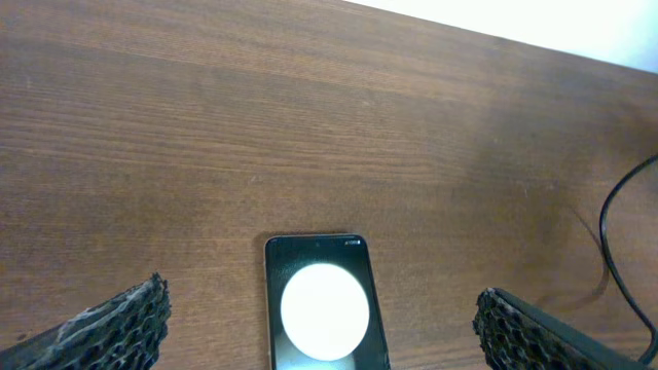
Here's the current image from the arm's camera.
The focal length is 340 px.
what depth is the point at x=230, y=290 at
about 20.4 cm
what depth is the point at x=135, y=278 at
about 19.2 cm
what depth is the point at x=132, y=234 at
about 20.4 cm
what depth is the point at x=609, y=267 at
about 30.8 cm
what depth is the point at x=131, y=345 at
about 7.9 cm
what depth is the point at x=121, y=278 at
about 19.0 cm
